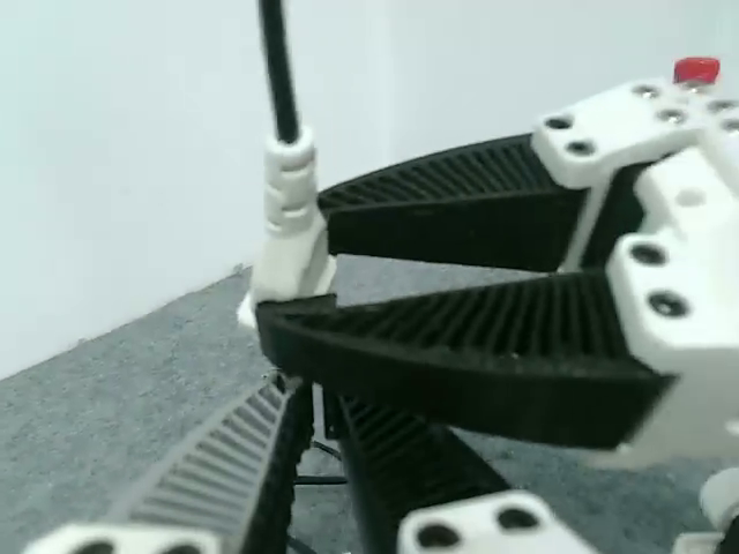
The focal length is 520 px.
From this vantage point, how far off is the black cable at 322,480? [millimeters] 334 millimeters
